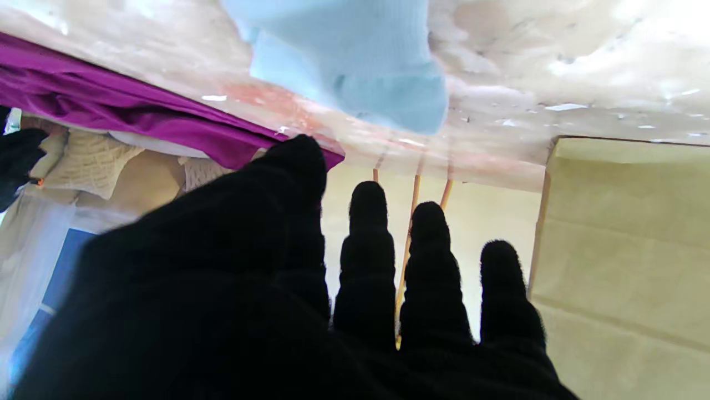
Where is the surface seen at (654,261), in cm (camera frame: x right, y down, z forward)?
(16.4, 3.7, 16.5)

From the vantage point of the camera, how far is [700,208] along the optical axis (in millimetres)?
157

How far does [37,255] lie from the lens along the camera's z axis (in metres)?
0.834

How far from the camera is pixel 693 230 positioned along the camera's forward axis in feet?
0.517

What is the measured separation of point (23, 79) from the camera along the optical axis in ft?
0.799

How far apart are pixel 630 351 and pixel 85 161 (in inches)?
47.83

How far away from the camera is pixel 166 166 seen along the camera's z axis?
0.868 metres

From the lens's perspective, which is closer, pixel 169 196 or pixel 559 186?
pixel 559 186

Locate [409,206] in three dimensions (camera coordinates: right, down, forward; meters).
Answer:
(0.105, 0.022, 0.615)

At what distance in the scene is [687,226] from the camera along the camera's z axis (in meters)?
0.159

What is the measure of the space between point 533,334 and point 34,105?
0.433 metres

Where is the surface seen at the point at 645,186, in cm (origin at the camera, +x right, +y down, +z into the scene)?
(16.2, -0.5, 16.8)

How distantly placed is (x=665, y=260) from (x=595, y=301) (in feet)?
0.137

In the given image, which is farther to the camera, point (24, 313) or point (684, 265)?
point (24, 313)

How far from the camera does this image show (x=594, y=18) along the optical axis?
0.083 metres

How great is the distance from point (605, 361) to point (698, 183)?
10.9 cm

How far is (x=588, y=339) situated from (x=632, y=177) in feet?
0.319

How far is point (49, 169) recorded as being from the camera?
89.8 centimetres

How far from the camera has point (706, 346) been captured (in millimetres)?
150

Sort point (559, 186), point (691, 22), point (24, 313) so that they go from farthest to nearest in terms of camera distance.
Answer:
point (24, 313)
point (559, 186)
point (691, 22)

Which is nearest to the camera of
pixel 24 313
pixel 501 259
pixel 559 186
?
pixel 501 259

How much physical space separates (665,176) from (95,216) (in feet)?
3.754
